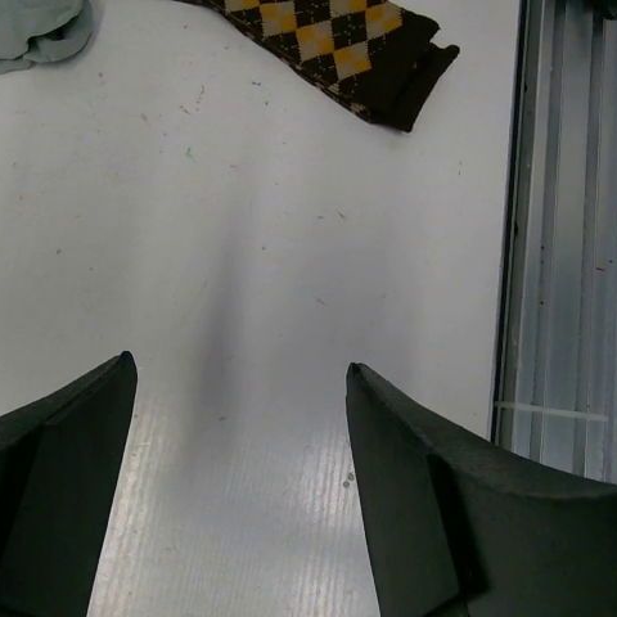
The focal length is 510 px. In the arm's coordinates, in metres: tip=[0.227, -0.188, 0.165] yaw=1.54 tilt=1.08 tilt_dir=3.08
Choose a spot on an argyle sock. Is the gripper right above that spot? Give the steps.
Argyle sock: at (366, 52)
Where the gripper would land: (236, 391)
Offset right in the image ≈ 0.082 m
Offset up in the image ≈ 0.227 m
Image right, in the arm's axes = (cos(yaw), sin(yaw)) = (cos(1.54), sin(1.54)) = (0.031, 1.000)
Image up, in the arm's axes = (-sin(yaw), cos(yaw)) = (-1.000, 0.031)
Move = offset right * image right + offset up * image up = 0.082 * (0.031, 1.000) + 0.227 * (-1.000, 0.031) = (-0.224, 0.089) m
Goal = tip + move = (0.227, -0.188) + (-0.224, 0.089) = (0.003, -0.099) m
Distance to move = sqrt((-0.224)^2 + 0.089^2) = 0.241 m
Lined up (within 0.02 m)? 0.241 >= 0.02, so no
